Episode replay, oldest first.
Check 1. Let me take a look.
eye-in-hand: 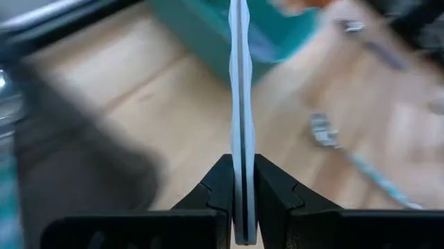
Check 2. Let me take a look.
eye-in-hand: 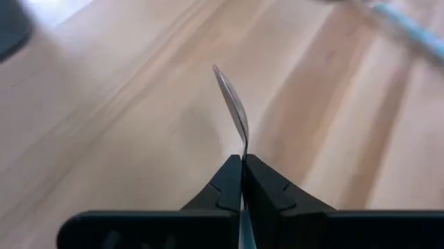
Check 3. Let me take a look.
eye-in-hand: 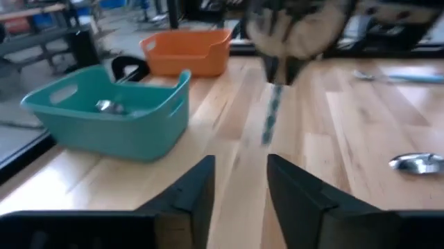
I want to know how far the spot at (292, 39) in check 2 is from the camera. 17.5 cm
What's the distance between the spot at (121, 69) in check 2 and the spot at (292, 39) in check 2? 12.7 cm
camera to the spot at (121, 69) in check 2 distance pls 13.5 cm
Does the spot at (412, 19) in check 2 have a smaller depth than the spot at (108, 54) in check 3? yes
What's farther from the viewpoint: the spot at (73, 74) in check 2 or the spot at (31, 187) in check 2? the spot at (73, 74) in check 2
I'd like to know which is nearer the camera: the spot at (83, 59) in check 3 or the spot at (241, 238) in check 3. the spot at (241, 238) in check 3
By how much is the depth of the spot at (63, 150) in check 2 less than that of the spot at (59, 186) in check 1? 7.3 cm
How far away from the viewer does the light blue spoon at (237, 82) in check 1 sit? 9.4 cm
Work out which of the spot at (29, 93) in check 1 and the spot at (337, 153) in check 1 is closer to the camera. the spot at (29, 93) in check 1
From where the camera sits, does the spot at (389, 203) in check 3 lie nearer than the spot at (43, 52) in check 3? yes
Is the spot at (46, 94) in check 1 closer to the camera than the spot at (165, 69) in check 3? yes
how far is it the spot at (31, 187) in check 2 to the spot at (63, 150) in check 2 2.1 cm
